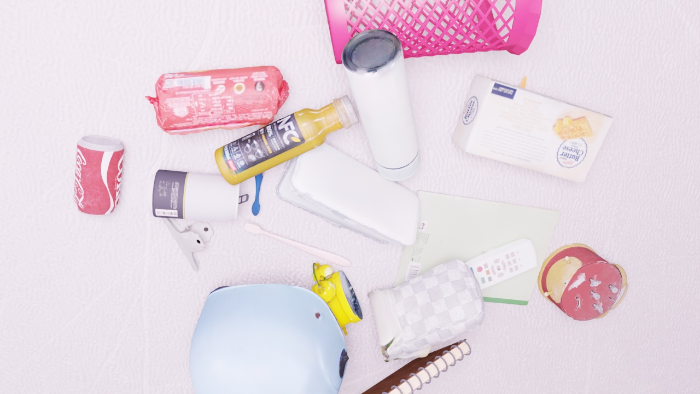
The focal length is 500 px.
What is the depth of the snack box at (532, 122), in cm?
72.9
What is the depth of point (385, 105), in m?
0.594
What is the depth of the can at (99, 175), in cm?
65.3
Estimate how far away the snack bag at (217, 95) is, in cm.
63.6
